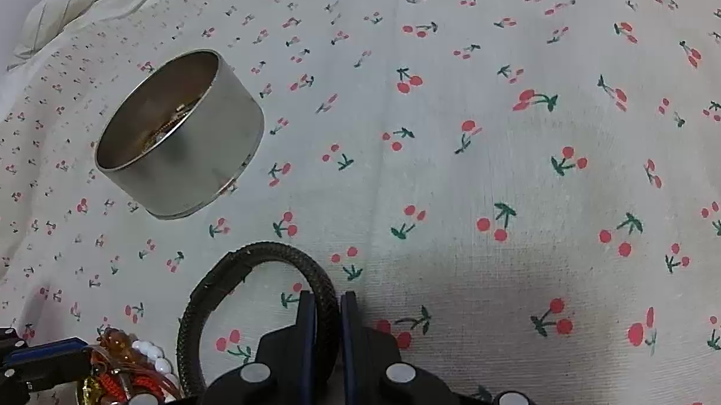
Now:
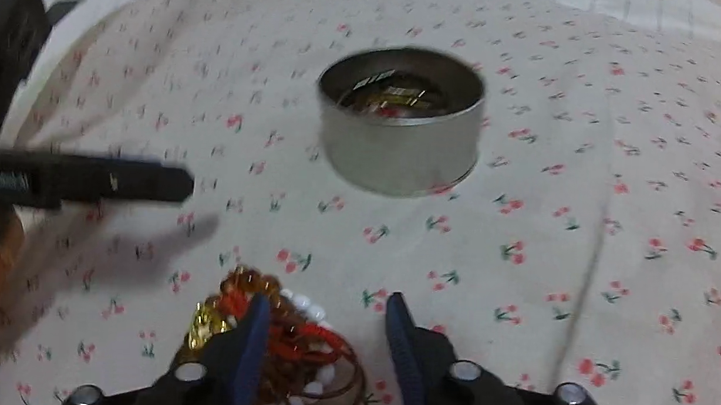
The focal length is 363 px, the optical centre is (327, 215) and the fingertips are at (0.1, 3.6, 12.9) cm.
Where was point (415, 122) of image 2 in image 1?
[157, 143]
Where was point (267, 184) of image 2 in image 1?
[107, 253]
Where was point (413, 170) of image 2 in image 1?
[192, 182]
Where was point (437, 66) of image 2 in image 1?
[191, 67]
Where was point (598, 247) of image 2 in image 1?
[379, 173]
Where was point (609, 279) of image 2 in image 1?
[401, 207]
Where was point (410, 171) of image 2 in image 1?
[190, 184]
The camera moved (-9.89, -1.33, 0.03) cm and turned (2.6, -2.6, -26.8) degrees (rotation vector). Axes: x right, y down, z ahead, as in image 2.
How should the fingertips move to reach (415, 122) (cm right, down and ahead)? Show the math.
In image 1: (157, 143)
Lens distortion: too large to triangulate
Depth ≈ 16.4 cm
Right of the camera ≈ 4.2 cm
Down from the camera ≈ -4.4 cm
From the fingertips = (right, down, depth) − fingertips = (4.2, -4.4, 16.4) − (0.1, 3.6, 12.9) = (4.1, -8.0, 3.5) cm
If I closed now, would that point be between the fingertips? no
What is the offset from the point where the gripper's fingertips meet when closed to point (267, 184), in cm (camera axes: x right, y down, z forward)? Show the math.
In image 1: (107, 253)
Lens distortion: too large to triangulate
Depth ≈ 21.8 cm
Right of the camera = (x − centre x) × depth ÷ focal length = (267 − 327) × 21.8 ÷ 363 = -3.6 cm
Down from the camera = (y − centre y) × depth ÷ focal length = (184 − 215) × 21.8 ÷ 363 = -1.9 cm
From the fingertips = (right, down, depth) − fingertips = (-3.6, -1.9, 21.8) − (0.1, 3.6, 12.9) = (-3.7, -5.5, 8.9) cm
If I closed now, would that point be between the fingertips? no
